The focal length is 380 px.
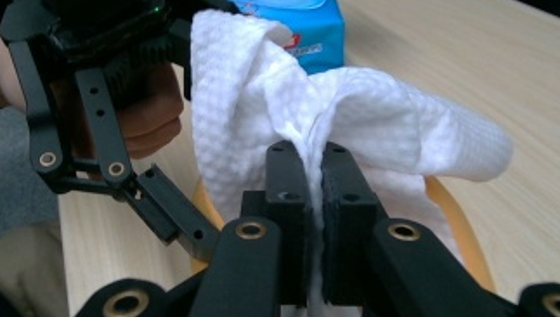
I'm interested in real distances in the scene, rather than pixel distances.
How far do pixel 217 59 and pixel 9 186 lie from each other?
1311 mm

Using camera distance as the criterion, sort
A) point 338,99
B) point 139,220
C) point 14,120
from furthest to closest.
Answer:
point 14,120, point 139,220, point 338,99

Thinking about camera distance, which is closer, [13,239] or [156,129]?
[156,129]

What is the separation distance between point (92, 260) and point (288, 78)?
0.638 ft

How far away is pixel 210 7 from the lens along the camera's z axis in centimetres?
17.4

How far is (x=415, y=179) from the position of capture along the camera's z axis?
0.401 feet

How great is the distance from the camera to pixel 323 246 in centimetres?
8.6

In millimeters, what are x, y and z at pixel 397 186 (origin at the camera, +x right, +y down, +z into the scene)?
(37, 9, 121)

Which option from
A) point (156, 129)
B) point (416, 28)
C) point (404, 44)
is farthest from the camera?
point (416, 28)

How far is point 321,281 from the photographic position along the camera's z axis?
0.085m

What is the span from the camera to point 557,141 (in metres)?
0.317

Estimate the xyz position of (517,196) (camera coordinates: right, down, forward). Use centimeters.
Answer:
(16.9, 2.7, 27.5)

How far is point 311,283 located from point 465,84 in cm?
35.5

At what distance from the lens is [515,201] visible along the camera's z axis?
0.271 m

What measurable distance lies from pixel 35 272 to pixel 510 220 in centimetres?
36.4

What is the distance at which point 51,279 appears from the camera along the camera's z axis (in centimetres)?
30.6

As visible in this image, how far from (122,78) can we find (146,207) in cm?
5.9

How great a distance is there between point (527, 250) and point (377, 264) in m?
0.229

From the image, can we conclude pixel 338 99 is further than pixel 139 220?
No

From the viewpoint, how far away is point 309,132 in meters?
0.100

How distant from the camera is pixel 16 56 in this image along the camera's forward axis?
0.136 metres

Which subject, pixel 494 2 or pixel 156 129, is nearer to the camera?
pixel 156 129

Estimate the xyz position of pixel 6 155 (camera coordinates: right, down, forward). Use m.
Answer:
(-0.917, -0.011, 1.218)
